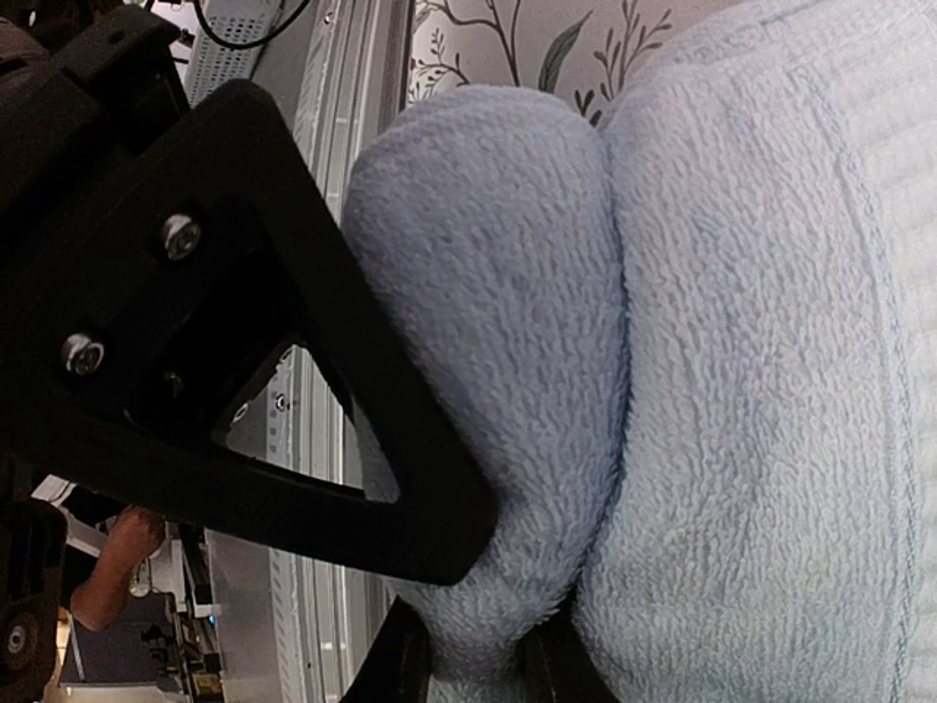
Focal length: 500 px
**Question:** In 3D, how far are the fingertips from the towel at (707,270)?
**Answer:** It's 7.7 cm.

